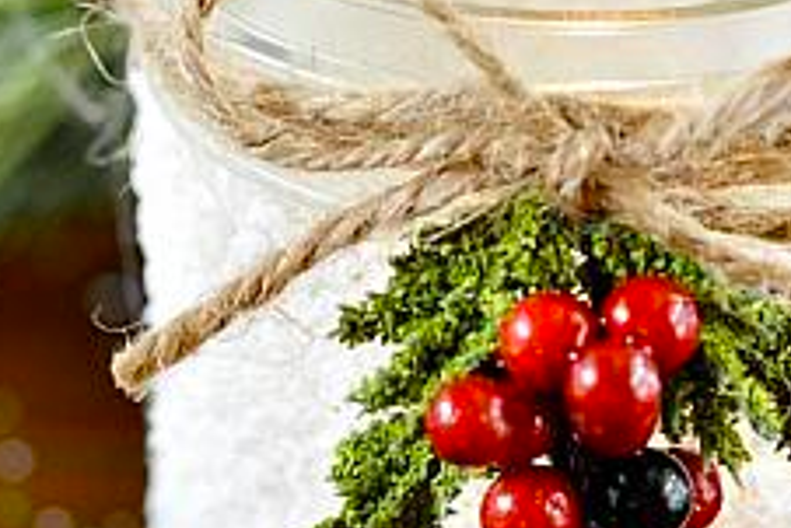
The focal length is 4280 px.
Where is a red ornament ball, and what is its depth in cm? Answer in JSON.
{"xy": [484, 424], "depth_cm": 39.5}
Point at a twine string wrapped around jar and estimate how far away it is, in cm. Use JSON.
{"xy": [579, 152], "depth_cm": 40.8}
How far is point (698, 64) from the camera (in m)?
0.425
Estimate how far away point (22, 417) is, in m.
0.591
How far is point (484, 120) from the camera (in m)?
0.412
